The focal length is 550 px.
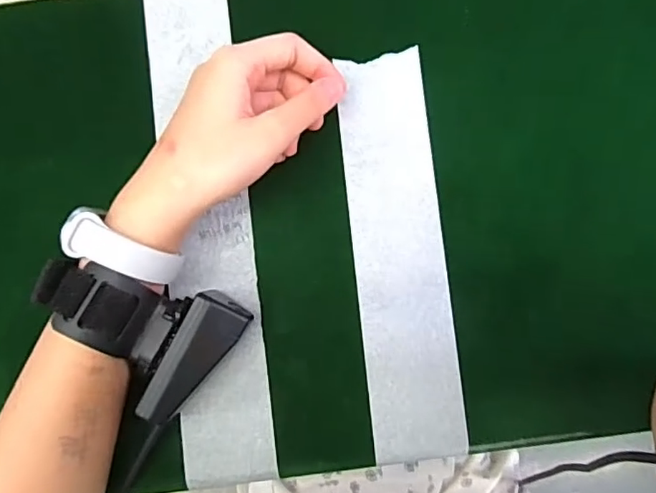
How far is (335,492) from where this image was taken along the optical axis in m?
0.445

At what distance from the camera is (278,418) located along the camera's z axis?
12.33 inches

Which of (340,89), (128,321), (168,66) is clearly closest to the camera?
(128,321)

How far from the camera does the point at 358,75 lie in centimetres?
33.1

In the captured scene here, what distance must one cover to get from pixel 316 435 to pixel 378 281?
0.093 metres

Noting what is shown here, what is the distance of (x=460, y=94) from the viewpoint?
12.84 inches

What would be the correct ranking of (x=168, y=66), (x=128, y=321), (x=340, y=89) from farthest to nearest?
(x=168, y=66), (x=340, y=89), (x=128, y=321)

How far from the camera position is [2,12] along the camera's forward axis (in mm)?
354

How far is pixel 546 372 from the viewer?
303mm

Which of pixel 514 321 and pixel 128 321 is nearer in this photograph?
pixel 128 321

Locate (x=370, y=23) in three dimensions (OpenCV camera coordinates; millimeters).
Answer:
(26, -136, 338)

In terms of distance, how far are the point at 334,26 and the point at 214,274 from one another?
0.167 metres

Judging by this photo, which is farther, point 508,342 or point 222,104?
point 508,342

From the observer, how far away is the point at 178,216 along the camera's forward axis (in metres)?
0.266

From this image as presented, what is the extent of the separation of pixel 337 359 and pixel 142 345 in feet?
0.345

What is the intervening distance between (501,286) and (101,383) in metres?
0.218

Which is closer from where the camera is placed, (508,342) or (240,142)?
(240,142)

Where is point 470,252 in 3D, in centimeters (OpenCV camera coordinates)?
(8.1, 0.3, 31.6)

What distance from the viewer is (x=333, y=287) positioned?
318 millimetres

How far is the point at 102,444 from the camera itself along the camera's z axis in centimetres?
28.6

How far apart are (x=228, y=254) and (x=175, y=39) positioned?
0.138 metres

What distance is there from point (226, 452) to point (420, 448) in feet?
0.358

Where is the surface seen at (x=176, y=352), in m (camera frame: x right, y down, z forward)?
(-0.077, 0.054, 0.282)
